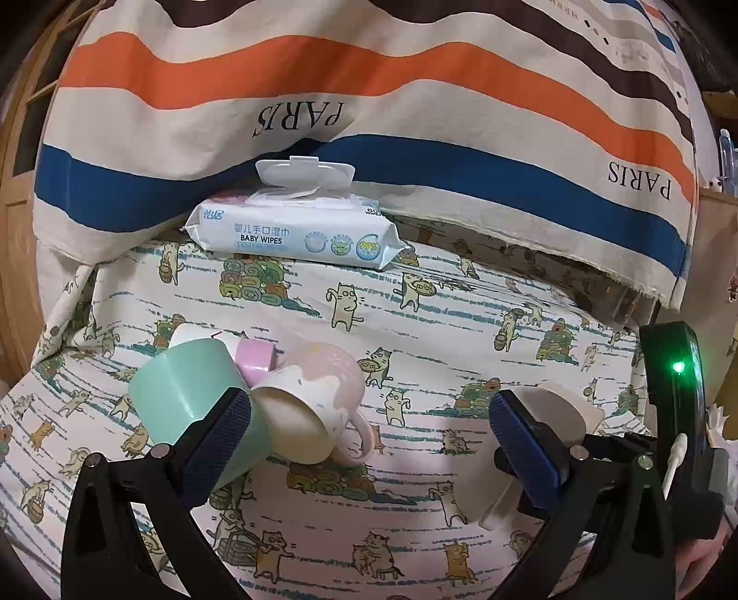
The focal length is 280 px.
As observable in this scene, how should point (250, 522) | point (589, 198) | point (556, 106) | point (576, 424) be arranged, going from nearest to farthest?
1. point (250, 522)
2. point (576, 424)
3. point (556, 106)
4. point (589, 198)

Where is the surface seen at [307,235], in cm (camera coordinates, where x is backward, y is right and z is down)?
(-24.7, -5.3, -6.6)

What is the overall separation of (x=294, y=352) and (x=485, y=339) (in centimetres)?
21.2

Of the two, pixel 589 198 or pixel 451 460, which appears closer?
pixel 451 460

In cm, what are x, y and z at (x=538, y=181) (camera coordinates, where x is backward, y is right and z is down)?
(-28.9, 22.0, -16.3)

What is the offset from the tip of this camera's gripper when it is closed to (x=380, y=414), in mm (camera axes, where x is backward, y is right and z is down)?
(-174, 15, 85)

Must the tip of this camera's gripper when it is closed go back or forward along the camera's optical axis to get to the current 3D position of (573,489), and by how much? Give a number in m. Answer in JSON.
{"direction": "back", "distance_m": 0.084}

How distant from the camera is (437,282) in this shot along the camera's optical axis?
0.976 feet

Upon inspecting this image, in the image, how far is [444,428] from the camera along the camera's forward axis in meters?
0.301

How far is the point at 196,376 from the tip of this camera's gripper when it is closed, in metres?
0.106

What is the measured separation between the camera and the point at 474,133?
27.7cm

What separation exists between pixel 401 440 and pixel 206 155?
0.333 metres

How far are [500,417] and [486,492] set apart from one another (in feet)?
0.442

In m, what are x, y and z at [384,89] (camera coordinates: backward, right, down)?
(-0.264, 0.021, -0.260)

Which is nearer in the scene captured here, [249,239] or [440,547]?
[440,547]

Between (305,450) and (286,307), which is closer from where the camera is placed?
(305,450)

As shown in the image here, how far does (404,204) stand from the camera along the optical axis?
0.347 m

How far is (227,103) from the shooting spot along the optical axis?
17.1 cm

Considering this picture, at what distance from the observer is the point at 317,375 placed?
0.707 feet

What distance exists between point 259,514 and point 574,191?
497 millimetres

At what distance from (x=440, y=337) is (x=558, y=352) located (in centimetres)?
19.6

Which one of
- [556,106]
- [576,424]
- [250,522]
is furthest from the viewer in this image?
[556,106]

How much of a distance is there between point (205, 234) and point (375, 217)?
16.5 centimetres

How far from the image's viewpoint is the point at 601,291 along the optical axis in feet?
1.178

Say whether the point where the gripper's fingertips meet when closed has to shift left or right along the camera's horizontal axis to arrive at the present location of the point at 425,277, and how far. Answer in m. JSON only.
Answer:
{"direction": "right", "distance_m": 0.062}

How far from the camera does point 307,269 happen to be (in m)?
0.272

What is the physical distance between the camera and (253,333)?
0.968 ft
